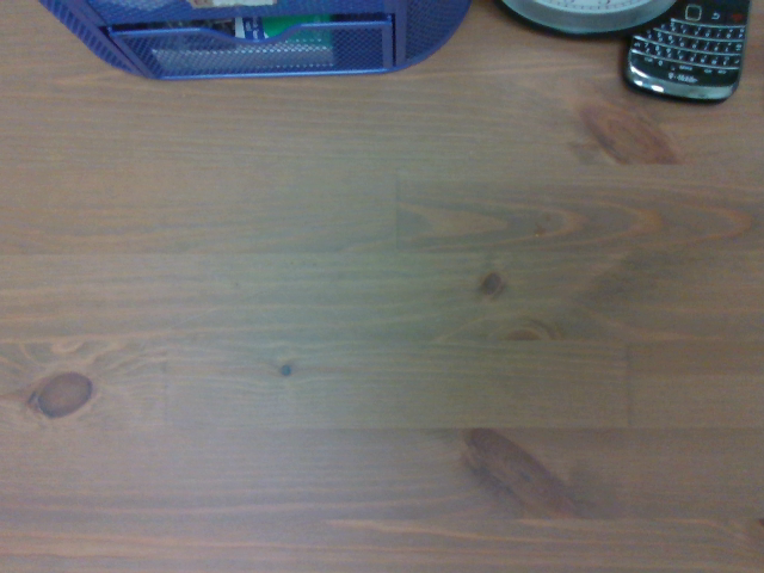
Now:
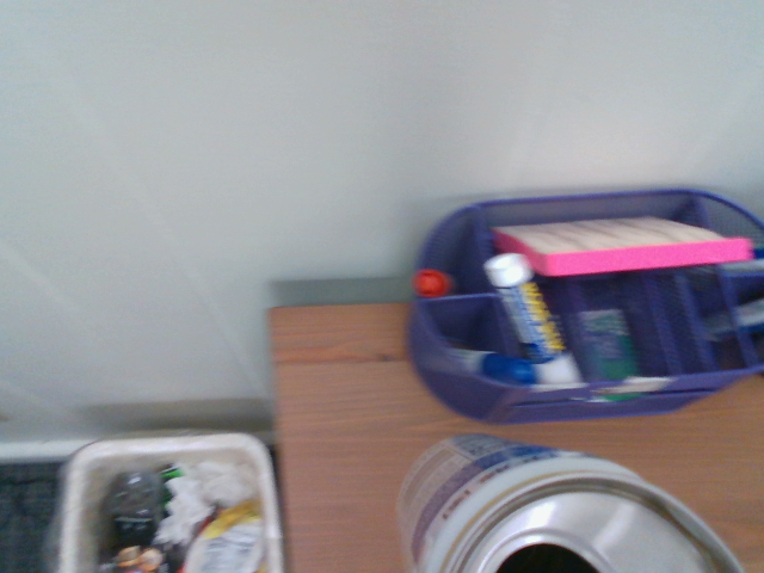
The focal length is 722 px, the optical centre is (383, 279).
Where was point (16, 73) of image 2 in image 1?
out of view
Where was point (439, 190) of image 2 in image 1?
out of view
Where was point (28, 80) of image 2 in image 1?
out of view
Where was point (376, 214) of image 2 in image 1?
out of view
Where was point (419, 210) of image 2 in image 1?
out of view
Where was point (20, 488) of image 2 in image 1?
out of view
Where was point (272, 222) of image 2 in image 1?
out of view
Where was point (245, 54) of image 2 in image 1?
out of view
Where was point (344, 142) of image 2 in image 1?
out of view
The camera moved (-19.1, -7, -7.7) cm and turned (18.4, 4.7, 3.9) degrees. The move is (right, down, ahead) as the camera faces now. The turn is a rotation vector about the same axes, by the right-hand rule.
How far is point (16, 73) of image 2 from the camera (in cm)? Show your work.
In image 1: out of view, so can't triangulate
Depth by eye ≈ 38.8 cm
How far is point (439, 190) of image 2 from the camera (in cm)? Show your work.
In image 1: out of view, so can't triangulate
Depth by eye ≈ 51.4 cm
